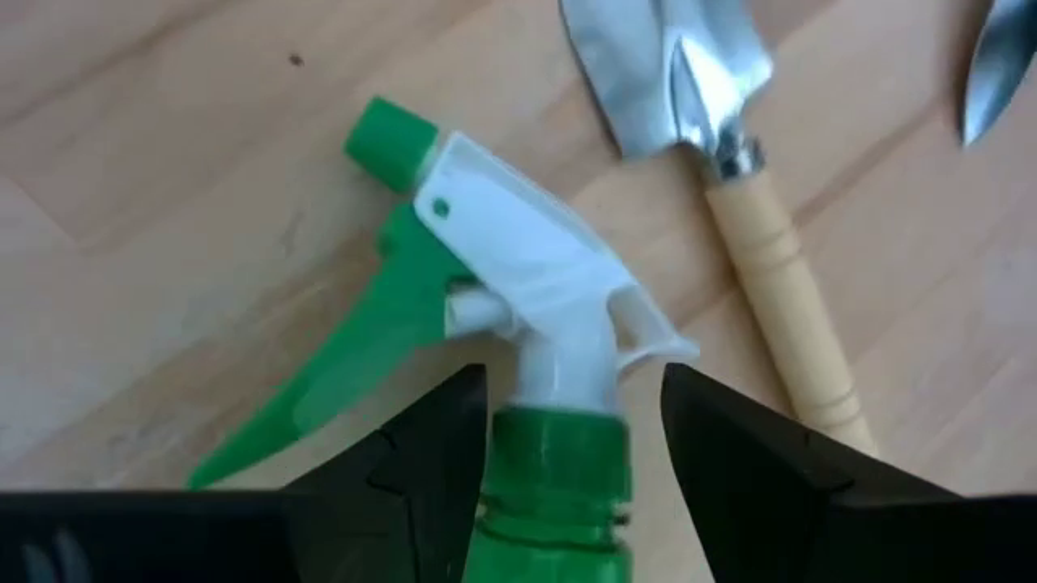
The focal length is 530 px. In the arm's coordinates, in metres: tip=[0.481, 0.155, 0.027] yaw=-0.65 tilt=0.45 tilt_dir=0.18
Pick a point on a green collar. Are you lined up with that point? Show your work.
Green collar: pixel (543, 462)
Going straight down, the gripper lands at: (572, 385)
Gap right in the image ≈ -0.011 m
Gap up in the image ≈ -0.011 m
Image right, in the arm's axes = (cos(yaw), sin(yaw)) = (cos(-0.65), sin(-0.65)) = (0.796, -0.605)
Image up, in the arm's axes = (-sin(yaw), cos(yaw)) = (0.605, 0.796)
Move = gap right × image right + gap up × image up = -0.011 × (0.796, -0.605) + (-0.011) × (0.605, 0.796) = (-0.015, -0.002) m
Target = tip + move = (0.481, 0.155) + (-0.015, -0.002) = (0.466, 0.153) m
Length of the move = √((-0.015)² + (-0.002)²) = 0.015 m
Lined up (within 0.02 m)? 0.015 < 0.02, so yes
